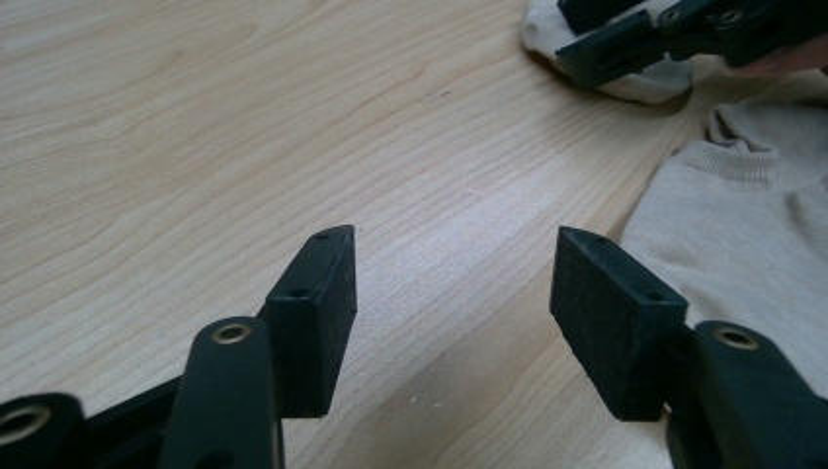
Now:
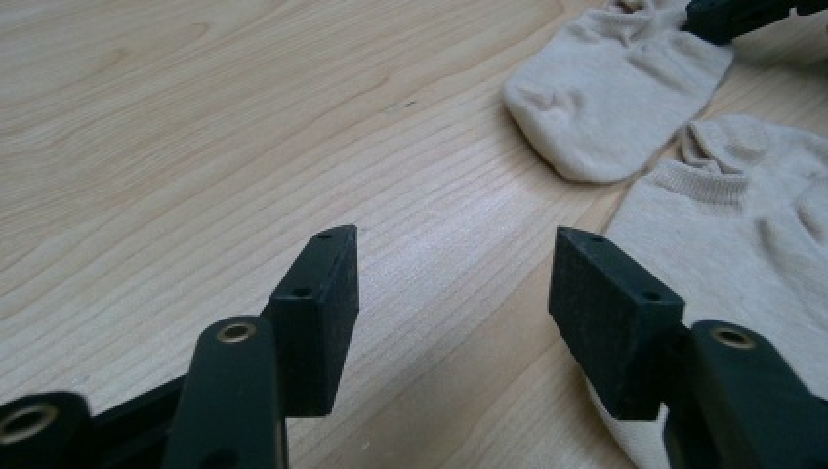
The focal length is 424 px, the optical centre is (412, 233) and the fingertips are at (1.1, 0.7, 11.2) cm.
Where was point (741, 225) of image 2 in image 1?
[770, 200]
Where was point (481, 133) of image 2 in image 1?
[513, 120]
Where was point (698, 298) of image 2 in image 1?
[728, 267]
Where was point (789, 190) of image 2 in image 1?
[818, 167]
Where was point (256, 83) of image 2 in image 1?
[301, 77]
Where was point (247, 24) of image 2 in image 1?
[290, 24]
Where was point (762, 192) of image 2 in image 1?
[791, 169]
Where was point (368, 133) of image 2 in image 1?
[406, 121]
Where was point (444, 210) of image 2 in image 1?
[482, 188]
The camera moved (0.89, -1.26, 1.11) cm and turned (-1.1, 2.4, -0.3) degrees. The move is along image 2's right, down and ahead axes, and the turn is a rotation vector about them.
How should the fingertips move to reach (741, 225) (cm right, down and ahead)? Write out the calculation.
Same point in image 1: (770, 200)
Lens distortion: small
Without the rotation = (770, 200) rotated by (1.1, -2.4, 0.3) degrees = (741, 195)
Parallax in y = 195 - 225 = -30 px
Pixels from centre = 195 - 233 = -38 px
Depth = (focal length * move down - pixels from centre * move ahead) / parallax = (424 * (-1.26) - (-38) * 1.11) / (-30) = (-534.24 - (-42.18)) / (-30) = -492.06 / (-30) = 16.4 cm
Right of the camera: about 12.9 cm
Down from the camera: about -0.3 cm
Offset = (right, down, depth) - fingertips = (12.9, -0.3, 16.4) - (1.1, 0.7, 11.2) = (11.8, -1.0, 5.2) cm
Would the fingertips close on that exact spot? no
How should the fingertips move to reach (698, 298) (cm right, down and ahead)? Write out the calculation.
Same point in image 1: (728, 267)
Lens distortion: small
Without the rotation = (728, 267) rotated by (1.1, -2.4, 0.3) degrees = (701, 259)
Parallax in y = 259 - 298 = -39 px
Pixels from centre = 259 - 233 = 26 px
Depth = (focal length * move down - pixels from centre * move ahead) / parallax = (424 * (-1.26) - 26 * 1.11) / (-39) = (-534.24 - 28.86) / (-39) = -563.1 / (-39) = 14.4 cm
Right of the camera = (x - centre x) * depth / focal length = (698 - 412) * 14.4 / 424 = 9.7 cm
Down from the camera = (y - centre y) * depth / focal length = (298 - 233) * 14.4 / 424 = 2.2 cm
Offset = (right, down, depth) - fingertips = (9.7, 2.2, 14.4) - (1.1, 0.7, 11.2) = (8.6, 1.5, 3.2) cm
Would the fingertips close on that exact spot? no
